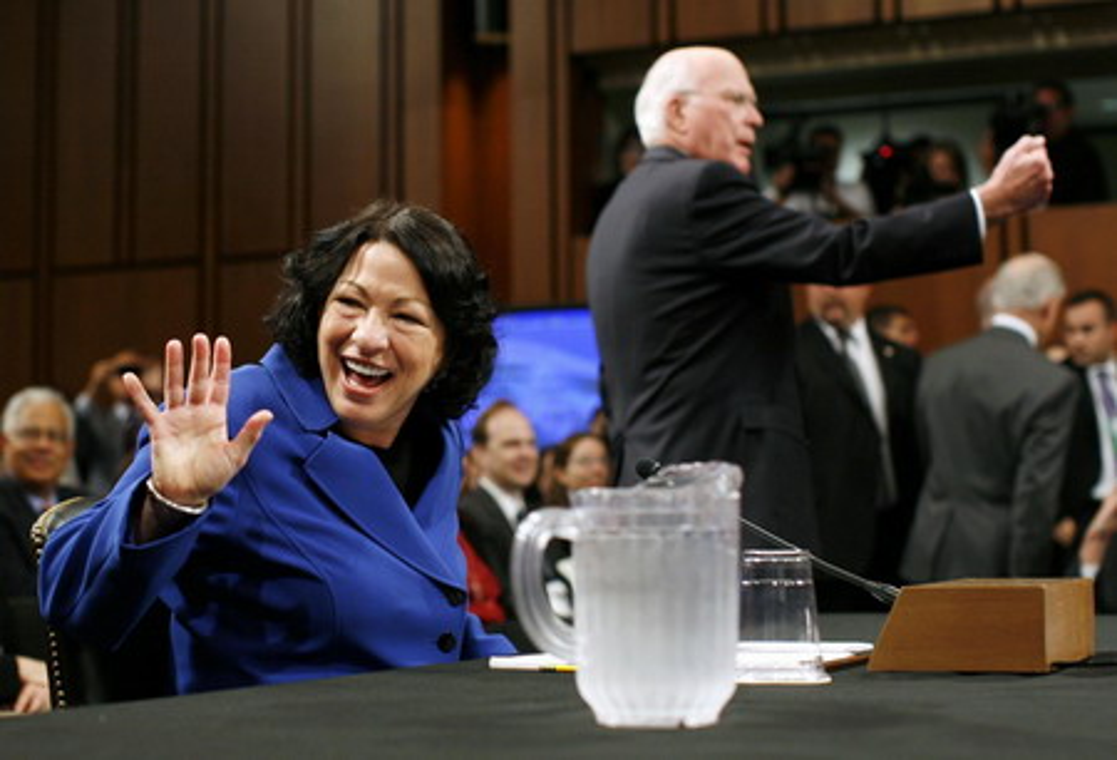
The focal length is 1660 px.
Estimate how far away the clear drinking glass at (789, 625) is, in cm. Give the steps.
Endpoints: (785, 549), (785, 685)
Real size ≈ 11.9 cm
Size in pixels = 685 - 549 = 136 px
Depth = focal length × real size / size in pixels = 1660 × 11.9 / 136 = 145.2 cm
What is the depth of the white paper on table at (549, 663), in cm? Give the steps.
Endpoints: (490, 658), (868, 655)
Real size ≈ 35.8 cm
Size in pixels = √((868 - 490)² + (658 - 655)²) = 378 px
Depth = focal length × real size / size in pixels = 1660 × 35.8 / 378 = 157.2 cm
